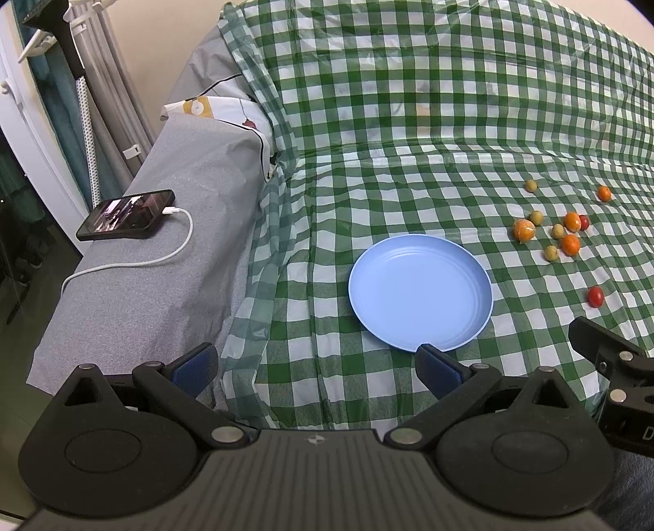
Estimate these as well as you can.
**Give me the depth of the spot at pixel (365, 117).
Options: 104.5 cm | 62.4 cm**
62.4 cm

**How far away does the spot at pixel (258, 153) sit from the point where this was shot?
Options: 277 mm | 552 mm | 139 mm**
552 mm

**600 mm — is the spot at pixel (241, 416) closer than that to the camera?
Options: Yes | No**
Yes

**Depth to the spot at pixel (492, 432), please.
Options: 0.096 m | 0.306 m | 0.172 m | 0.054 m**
0.054 m

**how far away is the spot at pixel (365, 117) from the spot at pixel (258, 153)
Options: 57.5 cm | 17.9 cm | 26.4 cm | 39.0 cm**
26.4 cm

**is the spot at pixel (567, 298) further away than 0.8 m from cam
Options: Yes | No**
No

